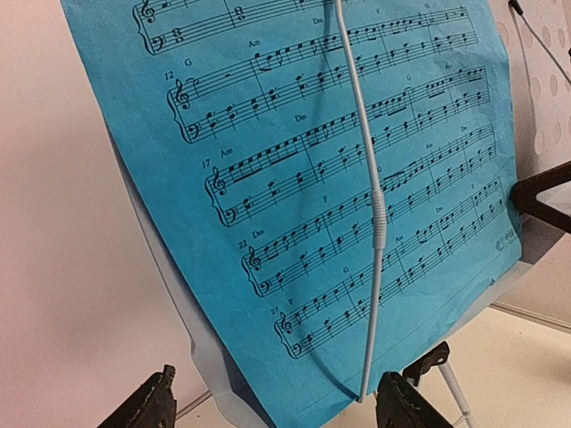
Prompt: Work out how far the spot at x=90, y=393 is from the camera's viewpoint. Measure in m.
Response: 0.451 meters

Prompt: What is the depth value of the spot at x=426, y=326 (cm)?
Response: 17.0 centimeters

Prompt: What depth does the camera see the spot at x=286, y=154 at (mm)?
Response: 131 millimeters

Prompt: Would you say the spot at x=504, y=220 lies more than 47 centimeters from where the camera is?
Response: nope

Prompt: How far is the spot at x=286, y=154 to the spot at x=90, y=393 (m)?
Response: 0.561 meters

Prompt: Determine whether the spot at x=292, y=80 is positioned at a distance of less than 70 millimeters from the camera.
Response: nope

